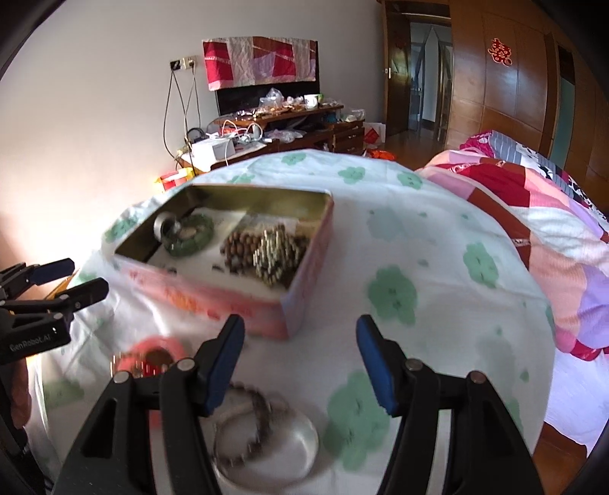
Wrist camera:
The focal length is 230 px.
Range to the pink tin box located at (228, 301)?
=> 148 mm.
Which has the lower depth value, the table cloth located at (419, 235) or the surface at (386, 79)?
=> The table cloth located at (419, 235).
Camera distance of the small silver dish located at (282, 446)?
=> 108 mm.
